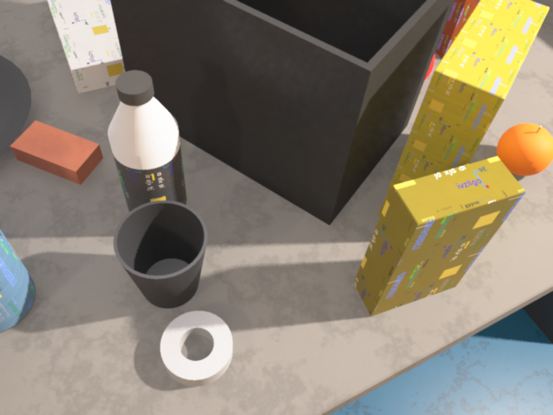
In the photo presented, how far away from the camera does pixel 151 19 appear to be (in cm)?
53.4

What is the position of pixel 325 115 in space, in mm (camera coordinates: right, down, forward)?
(45, -84, 478)

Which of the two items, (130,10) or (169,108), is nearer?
(130,10)

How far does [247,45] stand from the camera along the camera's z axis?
1.567 ft

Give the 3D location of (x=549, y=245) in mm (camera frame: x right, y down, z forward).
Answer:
(312, 43, 598)

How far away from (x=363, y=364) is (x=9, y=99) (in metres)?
0.530

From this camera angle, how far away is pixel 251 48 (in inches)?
18.77

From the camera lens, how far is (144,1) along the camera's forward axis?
522mm

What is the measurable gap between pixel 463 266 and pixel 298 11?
14.82 inches

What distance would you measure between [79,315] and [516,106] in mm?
623

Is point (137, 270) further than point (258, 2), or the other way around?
point (258, 2)

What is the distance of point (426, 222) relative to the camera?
39.8cm

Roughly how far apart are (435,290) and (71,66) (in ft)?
1.680

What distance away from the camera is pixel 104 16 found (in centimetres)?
72.3

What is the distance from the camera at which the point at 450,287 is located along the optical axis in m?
0.551

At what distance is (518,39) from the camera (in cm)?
46.7

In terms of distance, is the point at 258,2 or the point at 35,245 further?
the point at 258,2
